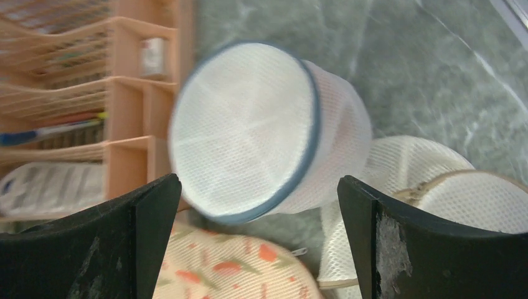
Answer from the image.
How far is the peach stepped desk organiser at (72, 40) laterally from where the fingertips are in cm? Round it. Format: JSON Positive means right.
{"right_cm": -27}
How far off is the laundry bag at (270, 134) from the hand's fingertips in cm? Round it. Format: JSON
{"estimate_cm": 8}
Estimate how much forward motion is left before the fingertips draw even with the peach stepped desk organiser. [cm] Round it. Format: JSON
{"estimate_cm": 28}
